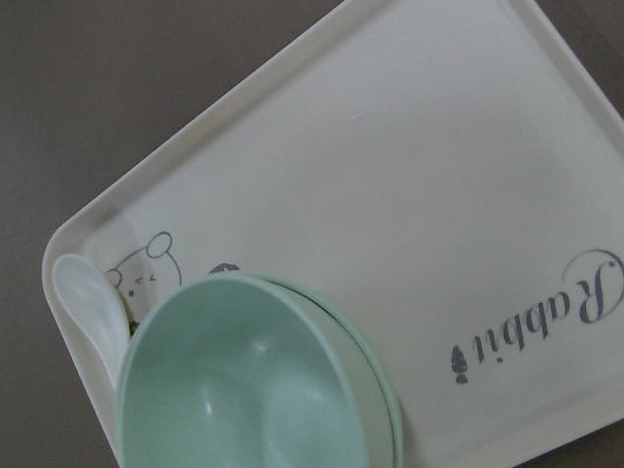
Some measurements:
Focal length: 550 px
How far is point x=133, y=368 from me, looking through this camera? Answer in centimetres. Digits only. 25.2
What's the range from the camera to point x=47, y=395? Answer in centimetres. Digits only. 34.2
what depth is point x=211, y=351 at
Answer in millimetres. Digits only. 267
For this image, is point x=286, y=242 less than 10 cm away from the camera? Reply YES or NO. NO
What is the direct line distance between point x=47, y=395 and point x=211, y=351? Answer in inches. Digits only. 5.7
